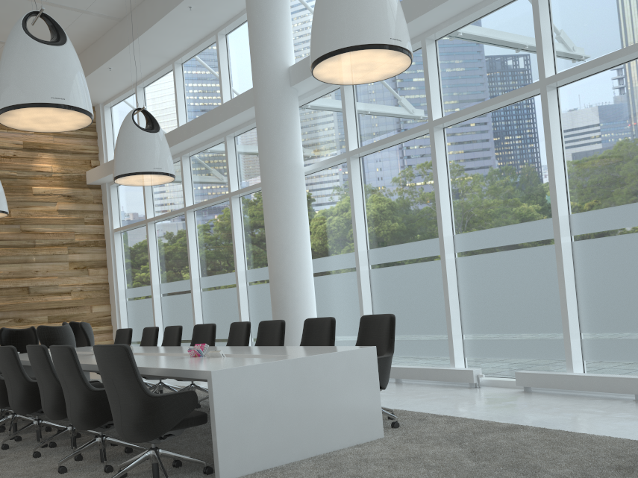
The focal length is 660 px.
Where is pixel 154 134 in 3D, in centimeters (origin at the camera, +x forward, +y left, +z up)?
(942, 231, 147)

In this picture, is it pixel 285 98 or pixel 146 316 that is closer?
pixel 285 98

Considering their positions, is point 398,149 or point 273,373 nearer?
point 273,373

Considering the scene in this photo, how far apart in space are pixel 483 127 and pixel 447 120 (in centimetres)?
46

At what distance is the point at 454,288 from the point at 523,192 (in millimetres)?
1452

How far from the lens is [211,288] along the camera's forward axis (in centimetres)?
1267

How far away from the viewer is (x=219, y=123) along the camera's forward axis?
1139 centimetres

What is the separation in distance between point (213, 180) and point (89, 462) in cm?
801

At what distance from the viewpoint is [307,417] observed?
4.71 m

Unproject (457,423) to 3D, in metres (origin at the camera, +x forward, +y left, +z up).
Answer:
(5.47, -1.16, -1.54)

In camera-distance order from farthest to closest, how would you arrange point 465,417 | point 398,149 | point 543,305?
point 398,149, point 543,305, point 465,417

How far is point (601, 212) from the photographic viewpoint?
6558 mm

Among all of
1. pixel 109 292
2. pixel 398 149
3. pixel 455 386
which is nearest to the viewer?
pixel 455 386

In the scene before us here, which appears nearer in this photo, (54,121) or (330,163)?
(54,121)

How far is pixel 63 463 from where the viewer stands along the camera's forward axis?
516 cm

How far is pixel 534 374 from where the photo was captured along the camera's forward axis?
265 inches

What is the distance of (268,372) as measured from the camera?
14.9 feet

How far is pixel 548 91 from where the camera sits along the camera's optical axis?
690 cm

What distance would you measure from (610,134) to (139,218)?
35.1 ft

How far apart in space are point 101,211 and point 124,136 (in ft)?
21.8

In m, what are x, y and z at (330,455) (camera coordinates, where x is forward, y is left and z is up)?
(4.70, -0.08, -1.57)

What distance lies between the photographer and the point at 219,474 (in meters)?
4.22

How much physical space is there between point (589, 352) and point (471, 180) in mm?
2408
